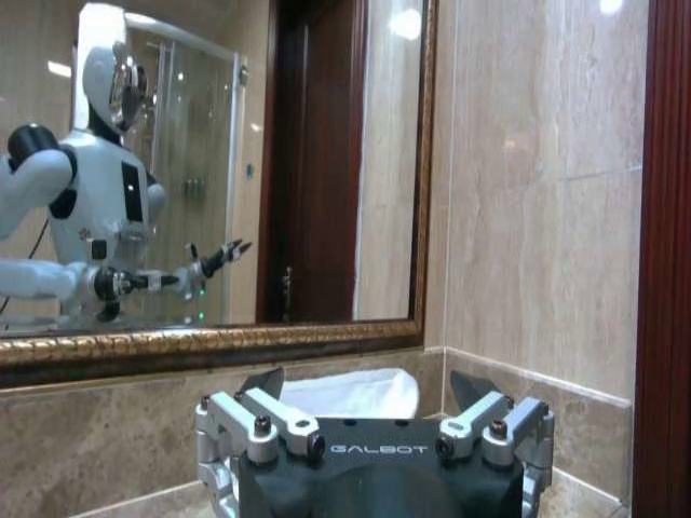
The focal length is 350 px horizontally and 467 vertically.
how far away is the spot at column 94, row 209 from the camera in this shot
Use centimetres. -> 87 centimetres
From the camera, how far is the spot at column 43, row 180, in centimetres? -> 78 centimetres
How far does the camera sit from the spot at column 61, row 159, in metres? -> 0.80 metres
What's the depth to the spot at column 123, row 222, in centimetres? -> 90 centimetres
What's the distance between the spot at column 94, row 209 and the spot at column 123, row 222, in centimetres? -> 7 centimetres
